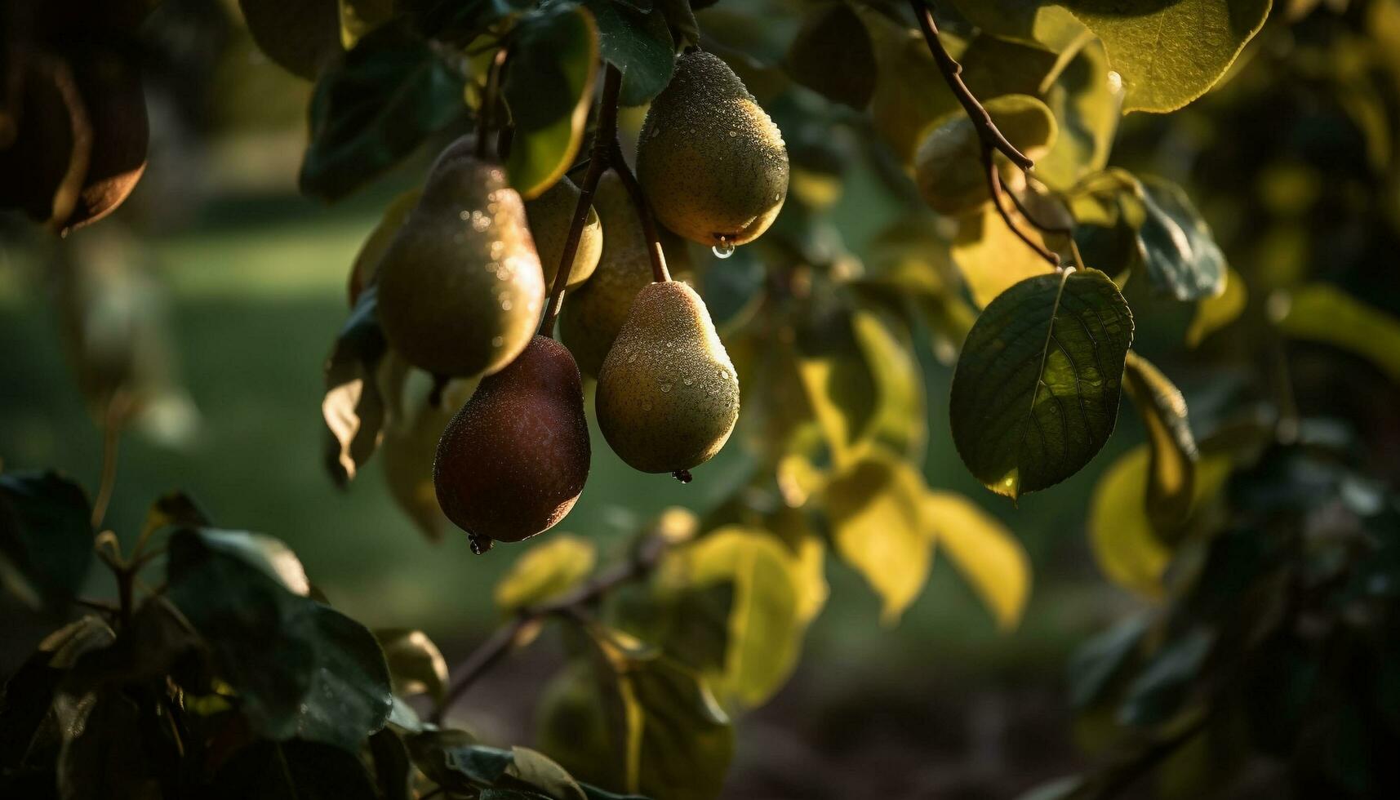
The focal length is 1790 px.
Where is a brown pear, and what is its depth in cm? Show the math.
Location: (517, 449)
Edges: (475, 547), (562, 345)
Size in the image = sqrt((562 - 475)^2 + (547 - 345)^2) = 220 px
True size ≈ 8.1 cm
Distance from the camera = focal length * true size / size in the image = 1790 * 8.1 / 220 = 65.9 cm
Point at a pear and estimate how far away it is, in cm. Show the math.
Location: (461, 272)
Edges: (452, 375), (472, 157)
Size in the image = sqrt((472 - 452)^2 + (375 - 157)^2) = 219 px
True size ≈ 7.5 cm
Distance from the camera = focal length * true size / size in the image = 1790 * 7.5 / 219 = 61.3 cm
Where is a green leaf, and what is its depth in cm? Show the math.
Location: (1042, 381)
Edges: (988, 488), (1092, 269)
Size in the image = sqrt((1092 - 988)^2 + (488 - 269)^2) = 242 px
True size ≈ 9.7 cm
Distance from the camera = focal length * true size / size in the image = 1790 * 9.7 / 242 = 71.7 cm
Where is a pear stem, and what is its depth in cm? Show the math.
Location: (584, 193)
Edges: (548, 334), (620, 70)
Size in the image = sqrt((620 - 548)^2 + (334 - 70)^2) = 274 px
True size ≈ 10.4 cm
Distance from the camera = focal length * true size / size in the image = 1790 * 10.4 / 274 = 67.9 cm
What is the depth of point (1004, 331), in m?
0.725
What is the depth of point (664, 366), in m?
0.659
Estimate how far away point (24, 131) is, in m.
0.684
